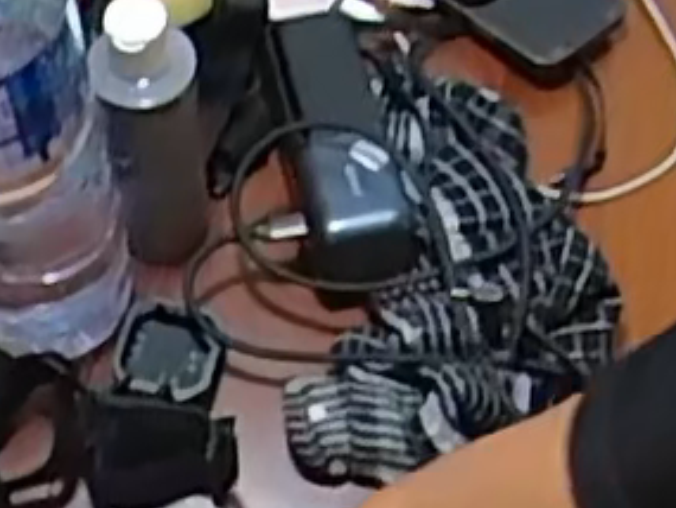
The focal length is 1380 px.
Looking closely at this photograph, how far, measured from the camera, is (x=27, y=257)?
0.637 m

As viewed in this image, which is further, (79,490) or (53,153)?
(79,490)

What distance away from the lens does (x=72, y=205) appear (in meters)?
0.625

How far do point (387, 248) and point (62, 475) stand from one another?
0.196m

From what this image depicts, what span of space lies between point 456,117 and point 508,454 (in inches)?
12.29

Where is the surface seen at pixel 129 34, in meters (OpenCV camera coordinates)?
(-0.090, -0.094, 0.585)

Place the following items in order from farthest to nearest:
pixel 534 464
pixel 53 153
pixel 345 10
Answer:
1. pixel 345 10
2. pixel 53 153
3. pixel 534 464

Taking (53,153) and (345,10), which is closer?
(53,153)

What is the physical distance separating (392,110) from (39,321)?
0.732 feet

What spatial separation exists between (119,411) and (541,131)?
0.300 metres

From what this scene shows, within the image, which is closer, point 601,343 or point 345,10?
point 601,343

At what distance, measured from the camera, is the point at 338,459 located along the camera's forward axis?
652 millimetres

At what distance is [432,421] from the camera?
635 mm

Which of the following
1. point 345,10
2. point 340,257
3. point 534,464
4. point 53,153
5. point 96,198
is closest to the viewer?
point 534,464

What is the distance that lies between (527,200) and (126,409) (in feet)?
0.759

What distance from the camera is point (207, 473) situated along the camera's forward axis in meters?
0.625

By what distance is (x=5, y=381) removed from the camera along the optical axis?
0.650 meters

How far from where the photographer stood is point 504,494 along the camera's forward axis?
43.5 centimetres

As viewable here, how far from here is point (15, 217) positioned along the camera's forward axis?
24.16 inches

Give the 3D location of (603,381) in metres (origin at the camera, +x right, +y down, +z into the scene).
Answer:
(0.072, 0.034, 0.390)

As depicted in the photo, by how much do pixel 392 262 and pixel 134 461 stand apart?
173mm

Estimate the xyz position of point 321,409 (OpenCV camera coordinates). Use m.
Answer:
(-0.008, 0.073, 0.662)

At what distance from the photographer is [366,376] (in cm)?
66.6
